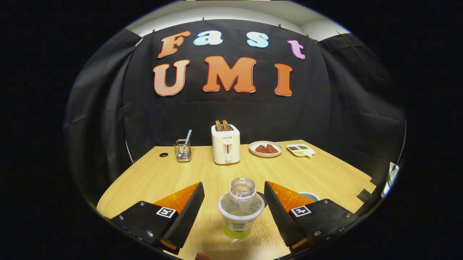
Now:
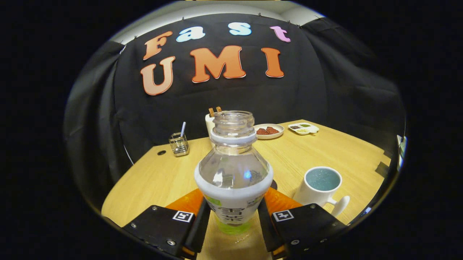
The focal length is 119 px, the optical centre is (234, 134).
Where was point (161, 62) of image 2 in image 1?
[175, 63]
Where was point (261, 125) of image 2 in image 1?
[262, 142]
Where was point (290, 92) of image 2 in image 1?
[294, 112]
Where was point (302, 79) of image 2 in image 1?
[308, 99]
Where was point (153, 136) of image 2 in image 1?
[156, 136]
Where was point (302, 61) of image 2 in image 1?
[313, 81]
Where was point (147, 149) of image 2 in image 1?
[148, 148]
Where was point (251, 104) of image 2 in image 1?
[256, 120]
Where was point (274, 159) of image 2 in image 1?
[269, 178]
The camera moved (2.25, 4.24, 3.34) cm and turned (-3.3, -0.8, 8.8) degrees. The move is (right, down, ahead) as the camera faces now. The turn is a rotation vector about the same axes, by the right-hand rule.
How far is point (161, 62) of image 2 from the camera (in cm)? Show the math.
Match in image 1: (175, 63)
Lens distortion: too large to triangulate
Depth by eye ≈ 51.5 cm
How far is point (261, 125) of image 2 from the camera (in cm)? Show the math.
Match in image 1: (262, 142)
Lens distortion: small
With the camera's turn undone = (262, 142) rotated by (3.3, 0.8, -8.8) degrees = (264, 131)
Disparity in y = 131 − 125 = 6 px, too small to triangulate
Depth by eye ≈ 67.1 cm
